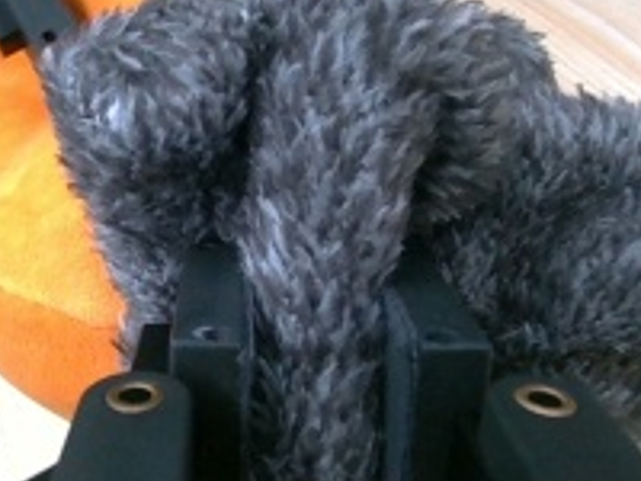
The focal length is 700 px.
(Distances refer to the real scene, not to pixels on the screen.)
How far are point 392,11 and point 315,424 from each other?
0.047m

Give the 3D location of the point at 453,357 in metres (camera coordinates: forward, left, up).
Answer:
(0.073, -0.013, -0.012)

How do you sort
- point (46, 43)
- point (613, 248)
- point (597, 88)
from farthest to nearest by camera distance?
1. point (597, 88)
2. point (46, 43)
3. point (613, 248)

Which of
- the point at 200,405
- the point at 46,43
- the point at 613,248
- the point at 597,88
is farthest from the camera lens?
the point at 597,88

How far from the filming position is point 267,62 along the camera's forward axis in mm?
77

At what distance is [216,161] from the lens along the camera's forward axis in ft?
0.263

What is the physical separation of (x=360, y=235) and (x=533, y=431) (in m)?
0.026

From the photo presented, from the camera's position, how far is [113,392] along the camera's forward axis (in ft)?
0.218

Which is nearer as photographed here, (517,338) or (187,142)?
(187,142)

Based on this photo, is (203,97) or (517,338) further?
(517,338)

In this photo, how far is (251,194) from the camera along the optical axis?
83 mm

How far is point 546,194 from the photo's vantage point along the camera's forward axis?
0.093m

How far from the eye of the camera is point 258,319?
0.081 m

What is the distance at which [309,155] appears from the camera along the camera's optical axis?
0.252 feet

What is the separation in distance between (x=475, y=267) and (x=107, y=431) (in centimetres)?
5.3

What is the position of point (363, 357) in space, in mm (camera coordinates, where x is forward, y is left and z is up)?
(80, -5, -13)

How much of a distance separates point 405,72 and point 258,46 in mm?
17

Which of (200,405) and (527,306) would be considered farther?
(527,306)

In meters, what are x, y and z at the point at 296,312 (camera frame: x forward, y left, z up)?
(0.079, 0.003, -0.008)

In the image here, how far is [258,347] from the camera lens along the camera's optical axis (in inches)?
3.18

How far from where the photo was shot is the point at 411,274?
8.6 centimetres

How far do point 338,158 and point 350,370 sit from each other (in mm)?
24
